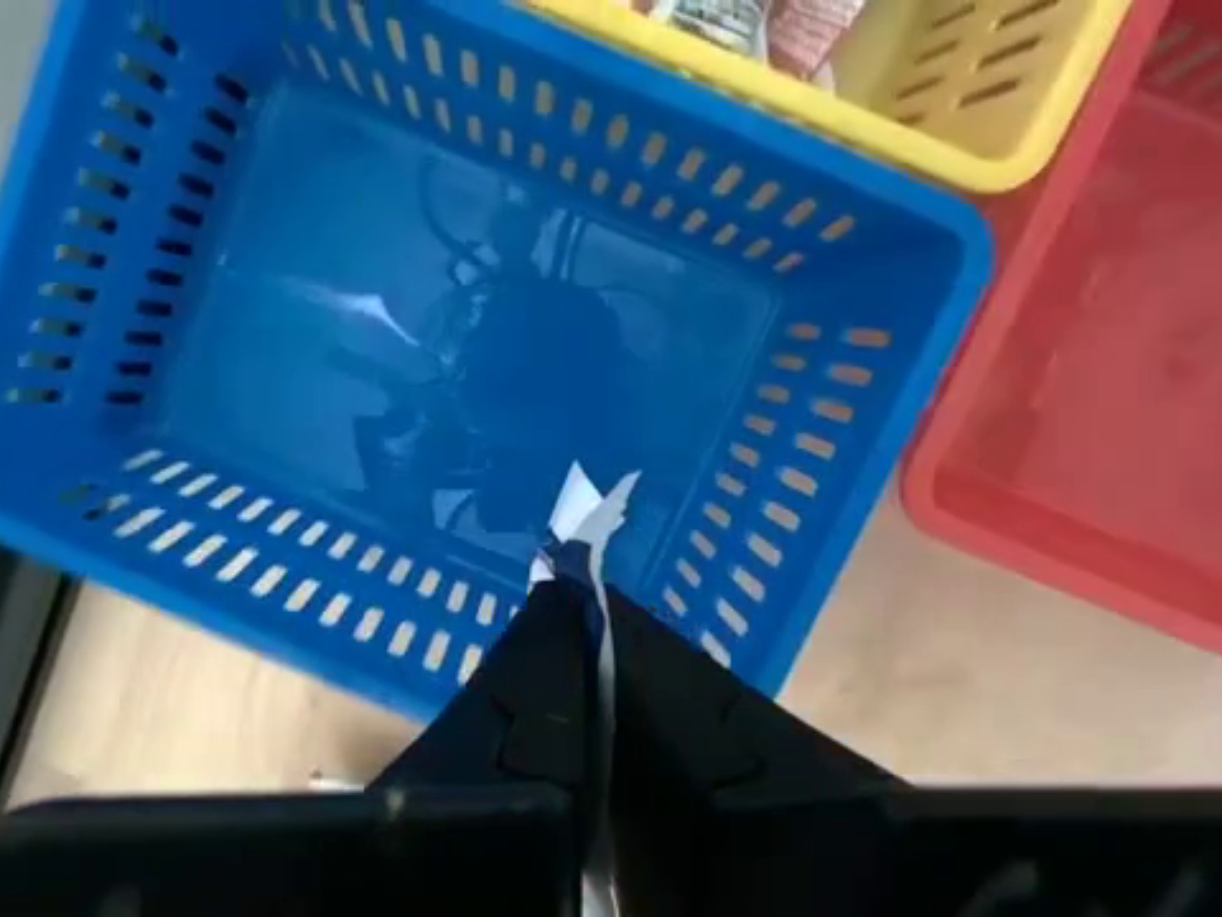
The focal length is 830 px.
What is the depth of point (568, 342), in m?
0.185
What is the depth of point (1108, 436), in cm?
17.9
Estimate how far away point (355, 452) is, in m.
0.192
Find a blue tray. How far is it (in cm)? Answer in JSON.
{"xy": [131, 304], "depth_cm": 17.0}
